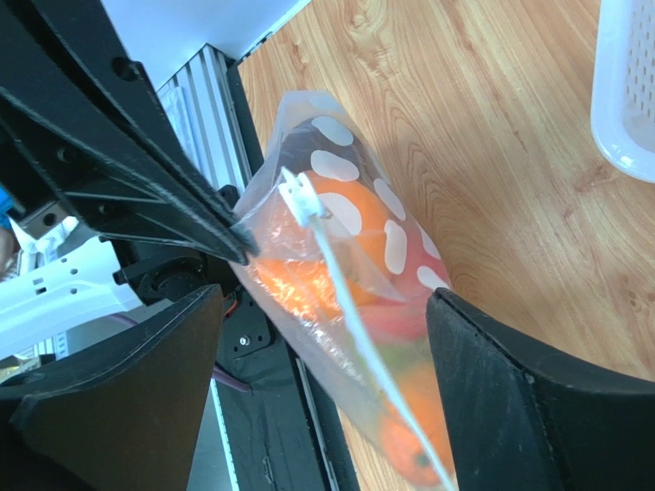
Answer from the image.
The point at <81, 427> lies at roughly 66 mm from the camera.
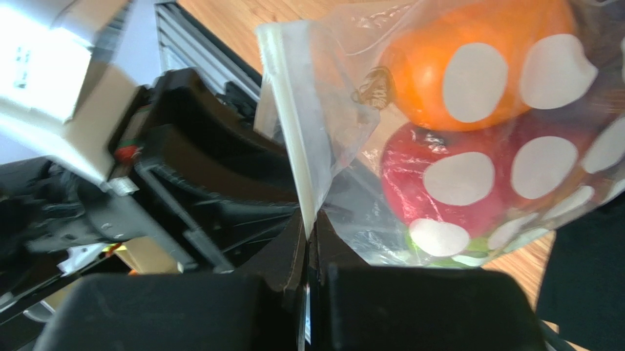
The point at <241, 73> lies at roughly 480 mm from the camera.
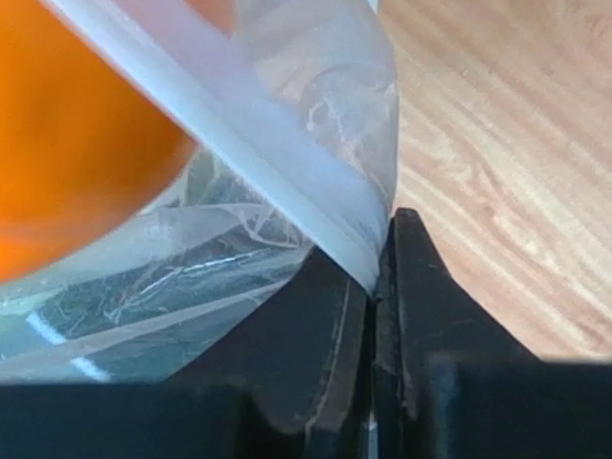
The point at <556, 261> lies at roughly 380 mm from the camera.
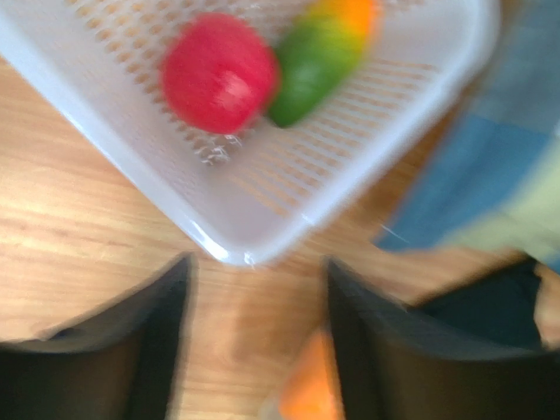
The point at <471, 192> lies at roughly 328 mm from the camera.
